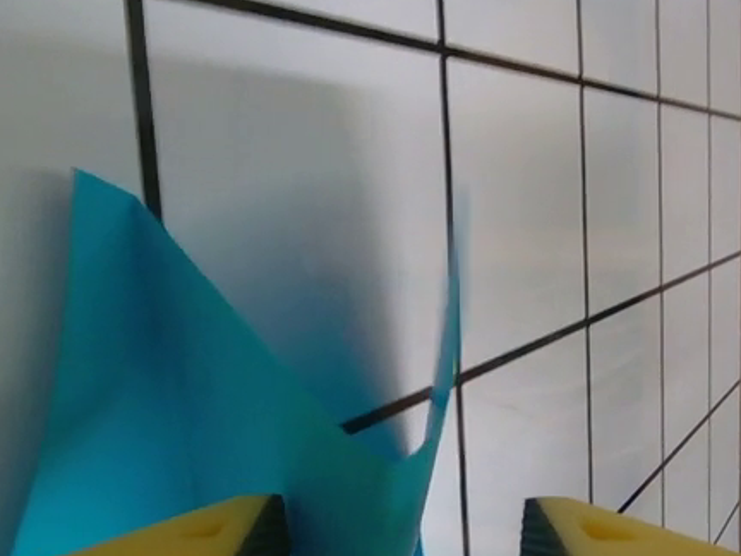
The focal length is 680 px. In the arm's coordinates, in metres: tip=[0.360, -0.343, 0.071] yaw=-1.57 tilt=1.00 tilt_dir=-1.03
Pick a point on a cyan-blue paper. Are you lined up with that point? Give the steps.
Cyan-blue paper: at (175, 417)
Going straight down, the gripper lands at: (369, 517)
Error right in the image ≈ 0.004 m
Error up in the image ≈ 0.008 m
Image right, in the arm's axes = (cos(yaw), sin(yaw)) = (cos(-1.57), sin(-1.57)) = (0.001, -1.000)
Image up, in the arm's axes = (-sin(yaw), cos(yaw)) = (1.000, 0.001)
Move = error right * image right + error up * image up = 0.004 * (0.001, -1.000) + 0.008 * (1.000, 0.001) = (0.008, -0.004) m
New position = tip + move = (0.360, -0.343) + (0.008, -0.004) = (0.368, -0.347) m
Length of the move = sqrt(0.008^2 + (-0.004)^2) = 0.009 m
Lined up (within 0.02 m)? 0.009 < 0.02, so yes
